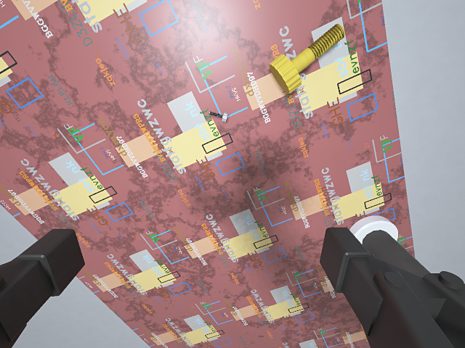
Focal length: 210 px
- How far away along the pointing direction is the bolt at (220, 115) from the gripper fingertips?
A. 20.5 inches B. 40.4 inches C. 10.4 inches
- C
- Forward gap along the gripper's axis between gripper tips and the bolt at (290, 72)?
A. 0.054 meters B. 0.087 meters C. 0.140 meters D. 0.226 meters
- D
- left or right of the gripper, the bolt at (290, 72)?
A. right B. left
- A
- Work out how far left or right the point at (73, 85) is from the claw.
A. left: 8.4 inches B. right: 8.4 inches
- A
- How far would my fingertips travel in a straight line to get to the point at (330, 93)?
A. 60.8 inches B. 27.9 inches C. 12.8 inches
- C
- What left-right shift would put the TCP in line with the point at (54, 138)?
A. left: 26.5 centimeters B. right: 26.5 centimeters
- A
